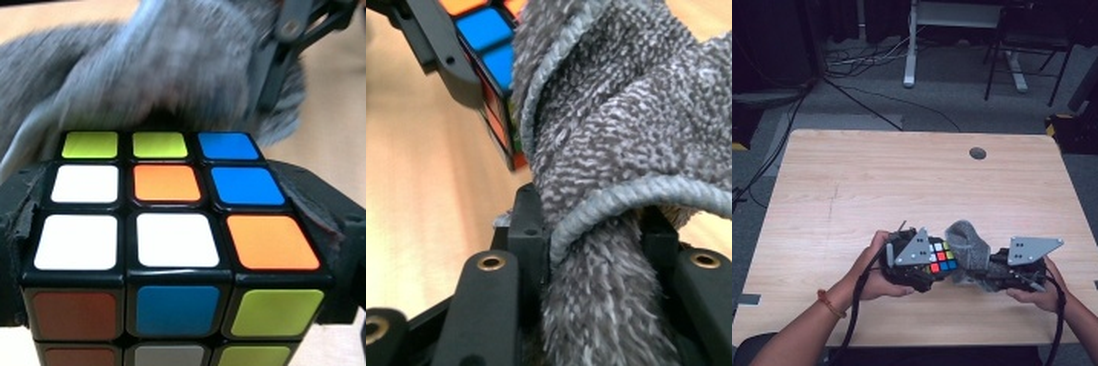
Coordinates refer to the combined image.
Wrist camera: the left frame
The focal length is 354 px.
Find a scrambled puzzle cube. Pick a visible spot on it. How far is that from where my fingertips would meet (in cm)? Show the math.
Where the fingertips would meet: at (166, 201), depth ≈ 11.2 cm
Scrambled puzzle cube: at (160, 236), depth ≈ 7.3 cm
Forward = object depth − fingertip depth = 7.3 − 11.2 = -3.9 cm
Right of the fingertips ≈ -0.5 cm
Down from the fingertips ≈ 0.7 cm
Distance = √(forward² + right² + down²) = √((-3.9)² + (-0.5)² + 0.7²) = 4.0 cm
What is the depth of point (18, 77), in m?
0.117
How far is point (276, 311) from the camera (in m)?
0.070
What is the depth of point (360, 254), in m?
0.074
